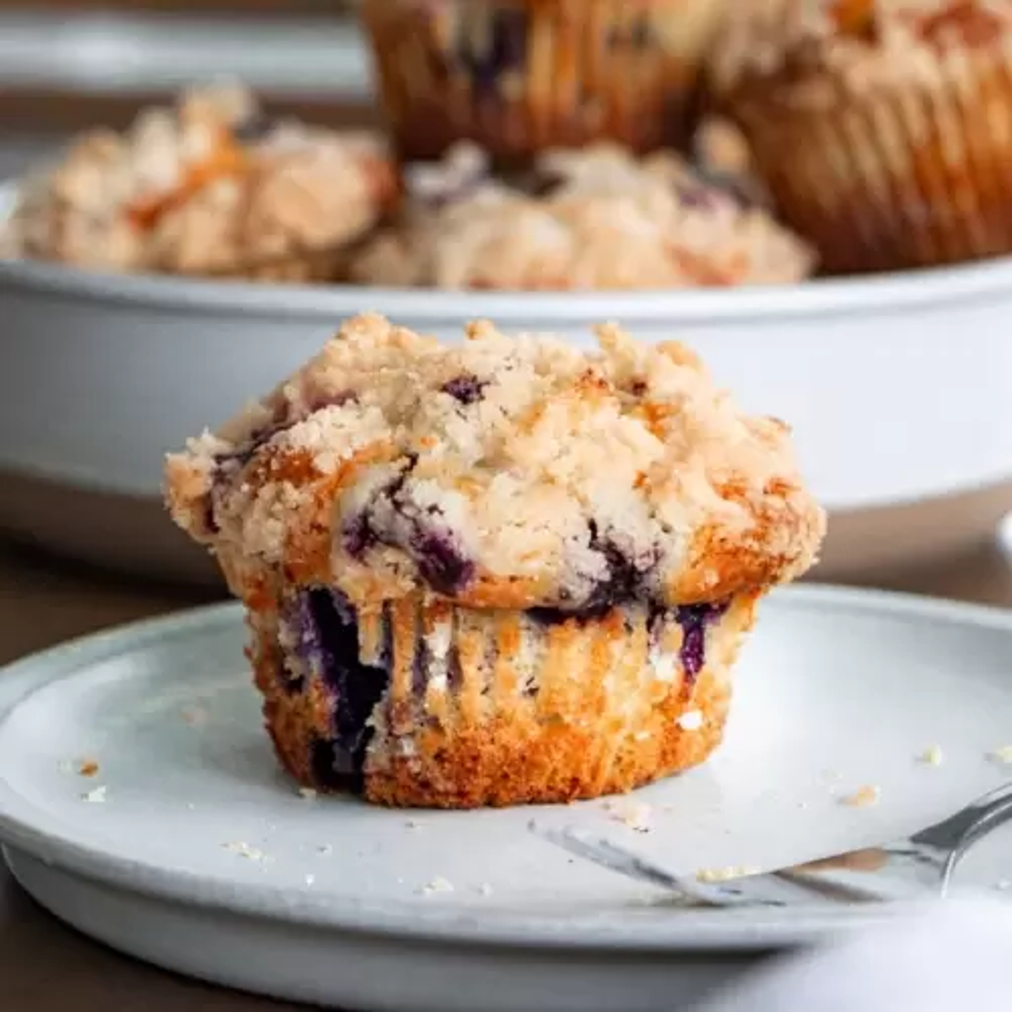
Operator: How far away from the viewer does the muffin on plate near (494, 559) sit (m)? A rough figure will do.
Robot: Around 0.42 metres.
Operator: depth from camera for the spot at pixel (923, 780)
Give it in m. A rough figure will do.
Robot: That's 0.44 metres.
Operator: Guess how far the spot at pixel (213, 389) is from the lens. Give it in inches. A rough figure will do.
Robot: That's 22 inches.
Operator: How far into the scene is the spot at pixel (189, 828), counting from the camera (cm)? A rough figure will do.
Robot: I'd estimate 42 centimetres.
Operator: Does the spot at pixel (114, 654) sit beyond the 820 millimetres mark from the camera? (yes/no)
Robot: No.
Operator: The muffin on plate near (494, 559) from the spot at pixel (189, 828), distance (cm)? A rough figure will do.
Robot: Estimated: 5 centimetres.
